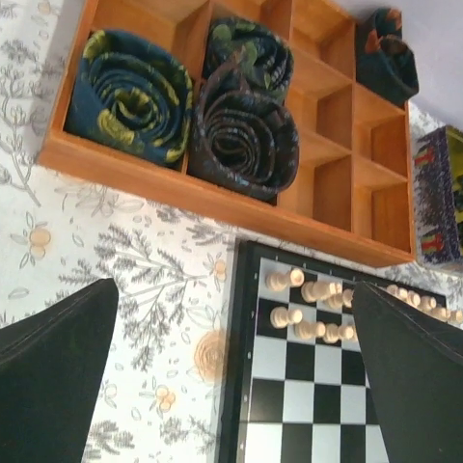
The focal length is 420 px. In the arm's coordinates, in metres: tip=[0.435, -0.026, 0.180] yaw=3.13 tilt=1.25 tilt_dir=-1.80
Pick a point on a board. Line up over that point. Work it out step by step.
Board: at (298, 414)
Spot straight below the gripper: (104, 326)
Error right in the picture ≈ 0.158 m
Error up in the picture ≈ -0.063 m
Picture right, in the arm's axes = (cos(yaw), sin(yaw)) = (cos(3.13), sin(3.13)) = (-1.000, 0.012)
Picture up, in the arm's axes = (-sin(yaw), cos(yaw)) = (-0.012, -1.000)
Move = error right * picture right + error up * picture up = 0.158 * (-1.000, 0.012) + (-0.063) * (-0.012, -1.000) = (-0.157, 0.065) m
Target = tip + move = (0.435, -0.026) + (-0.157, 0.065) = (0.278, 0.039) m
Distance to move = sqrt((-0.157)^2 + 0.065^2) = 0.170 m
Lined up before the move (within 0.02 m)? 0.170 >= 0.02, so no
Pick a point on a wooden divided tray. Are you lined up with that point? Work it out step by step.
Wooden divided tray: at (340, 212)
Spot straight below the gripper: (104, 326)
Error right in the picture ≈ 0.196 m
Error up in the picture ≈ 0.111 m
Picture right, in the arm's axes = (cos(yaw), sin(yaw)) = (cos(3.13), sin(3.13)) = (-1.000, 0.012)
Picture up, in the arm's axes = (-sin(yaw), cos(yaw)) = (-0.012, -1.000)
Move = error right * picture right + error up * picture up = 0.196 * (-1.000, 0.012) + 0.111 * (-0.012, -1.000) = (-0.197, -0.109) m
Target = tip + move = (0.435, -0.026) + (-0.197, -0.109) = (0.238, -0.135) m
Distance to move = sqrt((-0.197)^2 + (-0.109)^2) = 0.225 m
Lined up (within 0.02 m)? 0.225 >= 0.02, so no
